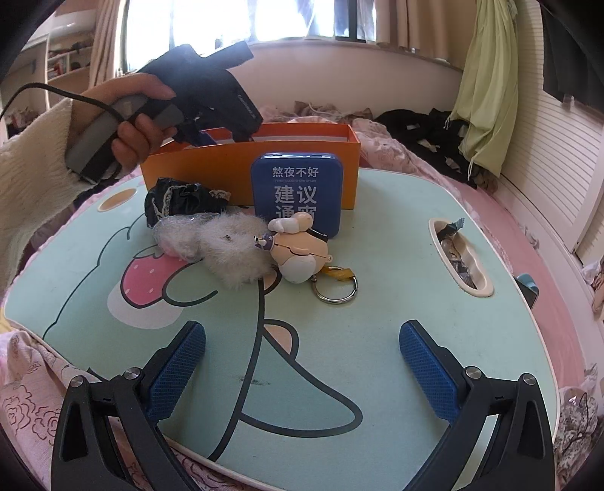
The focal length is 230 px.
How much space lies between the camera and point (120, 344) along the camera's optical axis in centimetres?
10.8

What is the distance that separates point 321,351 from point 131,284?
15.2cm

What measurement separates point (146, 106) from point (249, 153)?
0.100 meters

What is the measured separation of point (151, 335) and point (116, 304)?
0.051 metres

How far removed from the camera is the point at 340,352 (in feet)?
0.369

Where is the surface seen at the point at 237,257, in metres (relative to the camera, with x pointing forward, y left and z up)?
(0.134, 0.035, 0.000)

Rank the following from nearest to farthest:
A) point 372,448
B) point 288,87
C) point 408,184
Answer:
point 372,448
point 408,184
point 288,87

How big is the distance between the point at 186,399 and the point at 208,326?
4.7 cm

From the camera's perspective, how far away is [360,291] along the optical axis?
14.5 cm

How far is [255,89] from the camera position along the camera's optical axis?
1.067m

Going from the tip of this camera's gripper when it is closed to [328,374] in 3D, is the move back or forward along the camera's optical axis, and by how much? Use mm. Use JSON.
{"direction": "back", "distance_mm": 26}

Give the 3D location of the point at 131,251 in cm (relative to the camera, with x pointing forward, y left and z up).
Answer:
(18.2, 16.0, 0.6)

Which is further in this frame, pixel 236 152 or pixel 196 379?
pixel 236 152

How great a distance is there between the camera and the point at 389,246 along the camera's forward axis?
17.7 centimetres

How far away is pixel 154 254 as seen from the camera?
17.6 centimetres

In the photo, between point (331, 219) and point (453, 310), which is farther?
point (331, 219)

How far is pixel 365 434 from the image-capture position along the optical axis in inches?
3.02

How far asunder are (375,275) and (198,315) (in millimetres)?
121

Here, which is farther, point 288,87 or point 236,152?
point 288,87

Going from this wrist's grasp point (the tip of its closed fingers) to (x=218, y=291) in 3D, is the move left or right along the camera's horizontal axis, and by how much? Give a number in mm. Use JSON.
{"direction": "left", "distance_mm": 53}

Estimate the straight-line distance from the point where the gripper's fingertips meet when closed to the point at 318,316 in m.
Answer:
0.012

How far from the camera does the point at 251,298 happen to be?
142 millimetres

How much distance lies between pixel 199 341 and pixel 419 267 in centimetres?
15.5

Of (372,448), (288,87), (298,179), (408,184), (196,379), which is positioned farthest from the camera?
(288,87)

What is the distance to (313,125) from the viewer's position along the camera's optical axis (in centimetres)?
26.9

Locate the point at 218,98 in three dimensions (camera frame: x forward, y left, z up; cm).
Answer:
(12.3, 5.4, 10.9)

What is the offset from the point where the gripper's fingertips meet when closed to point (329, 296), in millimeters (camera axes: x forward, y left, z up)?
(13, -19, 12)
